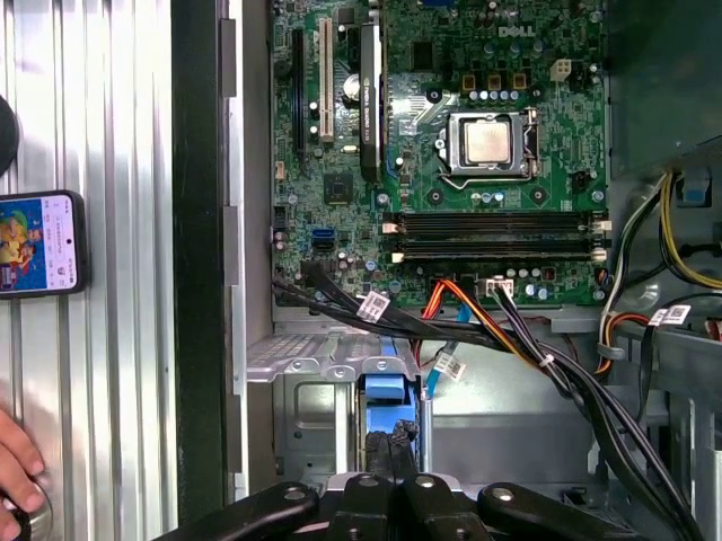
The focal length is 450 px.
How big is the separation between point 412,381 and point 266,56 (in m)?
0.26

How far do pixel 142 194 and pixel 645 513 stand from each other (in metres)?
0.43

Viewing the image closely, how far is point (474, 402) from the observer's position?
344mm

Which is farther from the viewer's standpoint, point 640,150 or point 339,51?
point 339,51

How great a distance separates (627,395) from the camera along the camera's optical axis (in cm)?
27.9

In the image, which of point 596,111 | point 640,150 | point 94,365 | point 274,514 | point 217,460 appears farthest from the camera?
point 94,365

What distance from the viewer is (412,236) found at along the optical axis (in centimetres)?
32.0

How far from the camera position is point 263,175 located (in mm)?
307

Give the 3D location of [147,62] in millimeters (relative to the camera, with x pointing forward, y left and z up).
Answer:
(349, 169, 168)

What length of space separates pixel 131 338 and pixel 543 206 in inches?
13.05

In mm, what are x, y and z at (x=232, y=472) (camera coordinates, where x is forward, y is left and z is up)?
(179, 52, -80)

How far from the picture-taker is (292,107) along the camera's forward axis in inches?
12.69

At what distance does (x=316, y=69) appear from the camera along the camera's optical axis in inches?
12.81

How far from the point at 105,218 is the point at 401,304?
24.2 centimetres

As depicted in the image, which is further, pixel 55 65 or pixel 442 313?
pixel 55 65

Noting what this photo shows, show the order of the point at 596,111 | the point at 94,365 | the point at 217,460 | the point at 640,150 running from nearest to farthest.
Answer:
the point at 217,460 → the point at 640,150 → the point at 596,111 → the point at 94,365

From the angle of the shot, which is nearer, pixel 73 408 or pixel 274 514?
pixel 274 514

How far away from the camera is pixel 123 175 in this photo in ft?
1.15

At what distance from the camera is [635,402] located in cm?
26.9

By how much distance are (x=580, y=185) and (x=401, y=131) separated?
13.5cm

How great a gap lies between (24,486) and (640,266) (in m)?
0.49

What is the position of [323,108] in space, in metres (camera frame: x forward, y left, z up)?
(0.314, 0.027, 0.118)

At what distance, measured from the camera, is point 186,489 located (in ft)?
0.57
